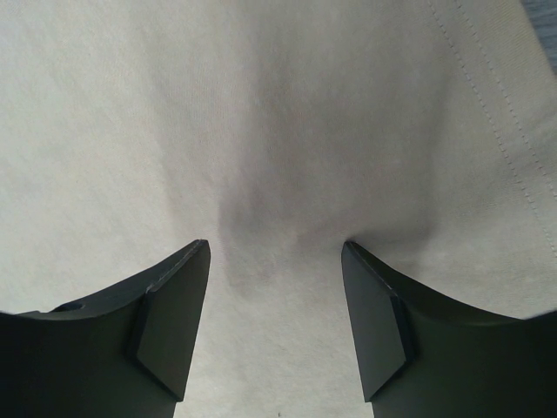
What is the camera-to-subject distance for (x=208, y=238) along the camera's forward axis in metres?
0.177

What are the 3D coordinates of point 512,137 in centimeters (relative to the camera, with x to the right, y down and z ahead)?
(8.0, -2.4, 11.5)

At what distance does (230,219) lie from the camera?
0.551ft

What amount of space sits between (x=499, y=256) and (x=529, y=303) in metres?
0.023

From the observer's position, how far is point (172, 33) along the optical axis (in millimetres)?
146

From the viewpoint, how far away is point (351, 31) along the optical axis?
12.2 centimetres

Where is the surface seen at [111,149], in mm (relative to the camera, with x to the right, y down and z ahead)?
(-89, -31, 179)

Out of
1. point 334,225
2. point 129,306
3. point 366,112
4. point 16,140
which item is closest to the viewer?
point 129,306

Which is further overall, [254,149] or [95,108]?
[95,108]

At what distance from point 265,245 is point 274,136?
0.174ft

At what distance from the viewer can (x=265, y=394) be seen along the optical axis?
0.662 ft

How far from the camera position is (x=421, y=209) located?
0.134 m

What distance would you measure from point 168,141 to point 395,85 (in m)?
0.105

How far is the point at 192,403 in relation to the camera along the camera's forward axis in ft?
0.756

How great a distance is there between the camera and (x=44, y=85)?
180mm

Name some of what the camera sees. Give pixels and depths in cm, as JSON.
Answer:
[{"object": "flat tan cloth", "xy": [262, 104], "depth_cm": 14.3}]

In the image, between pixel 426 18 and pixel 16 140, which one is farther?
pixel 16 140

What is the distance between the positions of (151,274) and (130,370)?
0.032 m
